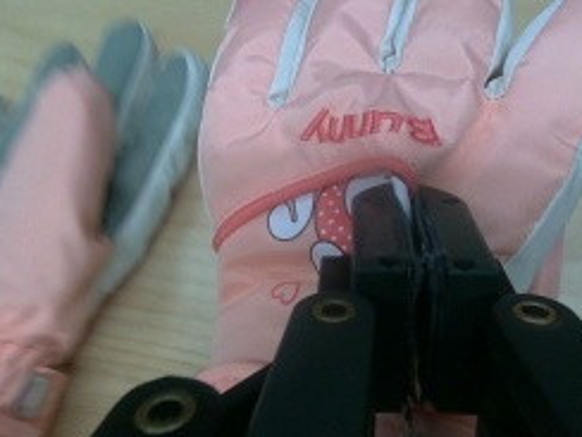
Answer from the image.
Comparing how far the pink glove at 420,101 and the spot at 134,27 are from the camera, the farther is the spot at 134,27.
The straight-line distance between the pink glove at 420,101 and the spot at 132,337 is 14.5cm.
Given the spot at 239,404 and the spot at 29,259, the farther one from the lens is the spot at 29,259.
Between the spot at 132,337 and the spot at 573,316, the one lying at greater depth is the spot at 132,337.
